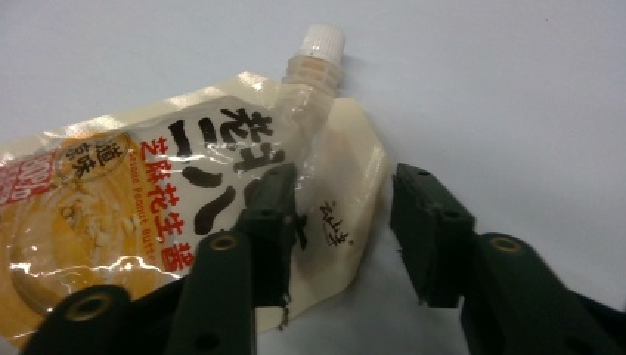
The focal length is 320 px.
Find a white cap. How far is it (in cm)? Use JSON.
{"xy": [322, 39], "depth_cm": 12.6}
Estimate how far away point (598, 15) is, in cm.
14.5
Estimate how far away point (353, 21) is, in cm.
15.7
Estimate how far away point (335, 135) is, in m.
0.112
